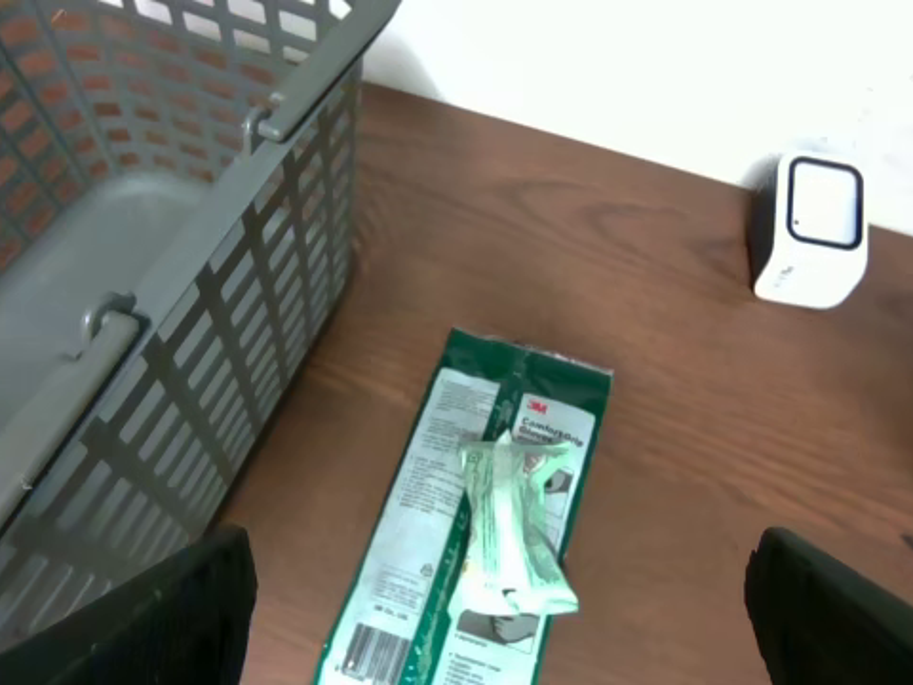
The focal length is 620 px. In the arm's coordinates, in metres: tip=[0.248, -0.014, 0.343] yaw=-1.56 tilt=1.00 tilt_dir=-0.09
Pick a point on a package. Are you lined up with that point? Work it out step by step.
Package: at (406, 640)
Where the gripper would land if lowered straight down: (410, 674)
Gap right in the picture ≈ -0.005 m
Gap up in the picture ≈ 0.019 m
Picture right, in the arm's axes = (cos(yaw), sin(yaw)) = (cos(-1.56), sin(-1.56)) = (0.011, -1.000)
Picture up, in the arm's axes = (-sin(yaw), cos(yaw)) = (1.000, 0.011)
Move = gap right × picture right + gap up × picture up = -0.005 × (0.011, -1.000) + 0.019 × (1.000, 0.011) = (0.019, 0.005) m
Target = tip + move = (0.248, -0.014) + (0.019, 0.005) = (0.267, -0.009) m
Distance to move = √(0.019² + 0.005²) = 0.01965 m
Lined up (within 0.02 m)? 0.01965 < 0.02, so yes
